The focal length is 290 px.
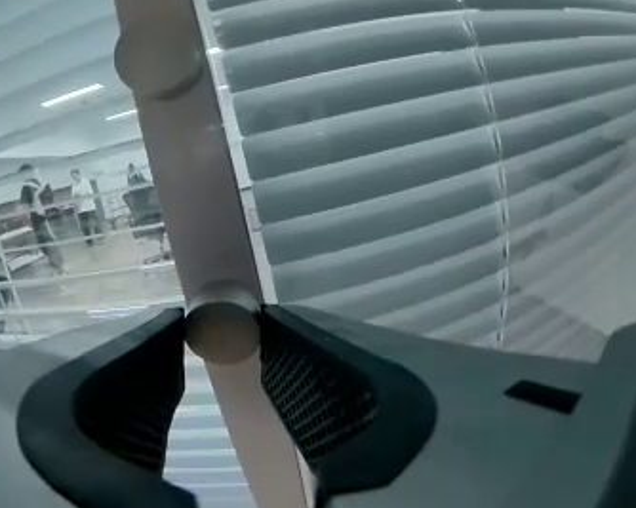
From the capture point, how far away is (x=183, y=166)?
0.092 m

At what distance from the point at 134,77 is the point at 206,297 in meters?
0.083

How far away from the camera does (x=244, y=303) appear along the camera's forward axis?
10.2cm

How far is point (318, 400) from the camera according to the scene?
83 mm

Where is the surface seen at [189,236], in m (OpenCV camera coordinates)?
(-0.047, -0.005, 0.101)

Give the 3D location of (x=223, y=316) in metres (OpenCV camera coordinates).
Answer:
(-0.031, 0.023, 0.098)

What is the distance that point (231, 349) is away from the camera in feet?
0.340

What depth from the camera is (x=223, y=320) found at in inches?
3.90

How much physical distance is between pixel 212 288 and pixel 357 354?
0.189 feet

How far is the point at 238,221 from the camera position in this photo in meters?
0.105

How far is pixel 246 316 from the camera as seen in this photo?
0.101 meters

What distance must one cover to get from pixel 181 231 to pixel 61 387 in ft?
0.221

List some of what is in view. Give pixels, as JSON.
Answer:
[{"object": "wand", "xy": [497, 200]}]

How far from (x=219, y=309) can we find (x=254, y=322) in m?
0.013

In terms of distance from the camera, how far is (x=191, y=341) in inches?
3.87
